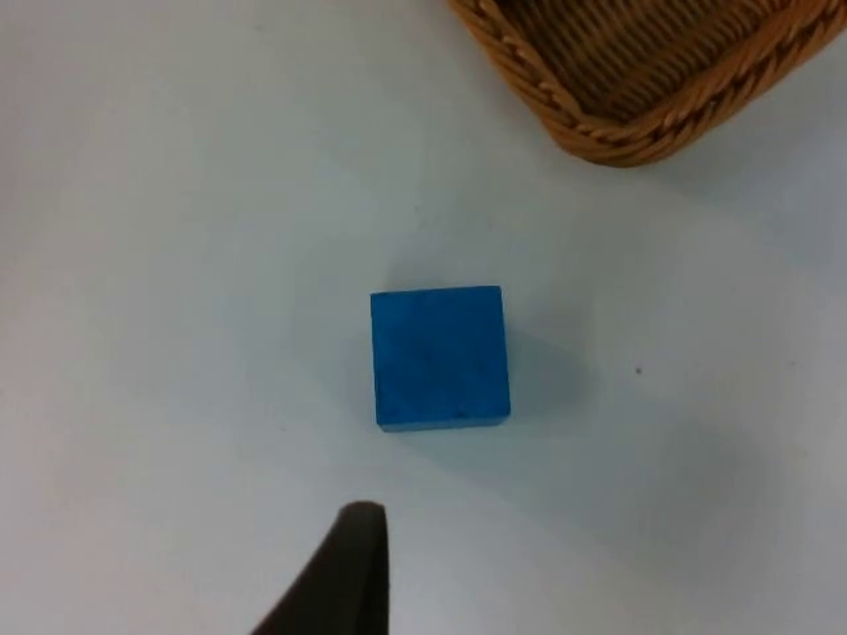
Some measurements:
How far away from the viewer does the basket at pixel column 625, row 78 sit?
Depth: 35.7 cm.
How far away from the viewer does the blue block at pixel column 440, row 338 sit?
Depth: 30.2 cm.
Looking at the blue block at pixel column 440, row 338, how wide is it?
Close to 4.9 cm.
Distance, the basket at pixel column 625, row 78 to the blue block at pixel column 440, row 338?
Best guess: 15.2 cm.
